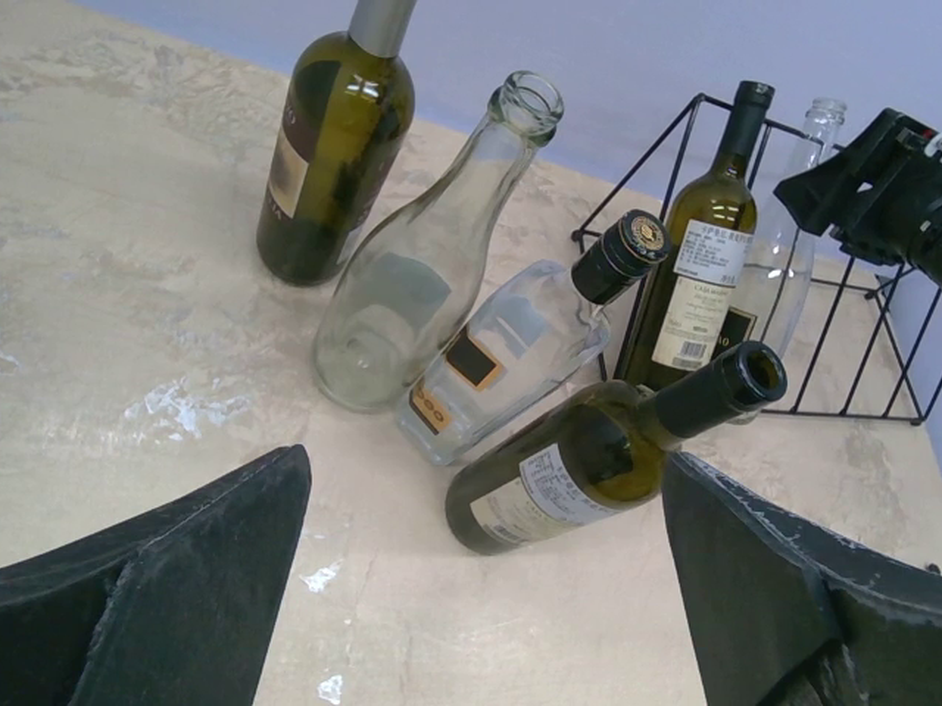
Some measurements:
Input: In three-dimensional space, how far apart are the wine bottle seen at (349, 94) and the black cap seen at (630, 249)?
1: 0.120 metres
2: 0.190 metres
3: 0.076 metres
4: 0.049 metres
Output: 2
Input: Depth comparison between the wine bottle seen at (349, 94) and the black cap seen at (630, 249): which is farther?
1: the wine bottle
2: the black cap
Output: 1
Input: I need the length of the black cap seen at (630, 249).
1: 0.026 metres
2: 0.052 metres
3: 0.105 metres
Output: 2
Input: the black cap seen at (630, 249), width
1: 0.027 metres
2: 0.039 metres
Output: 1
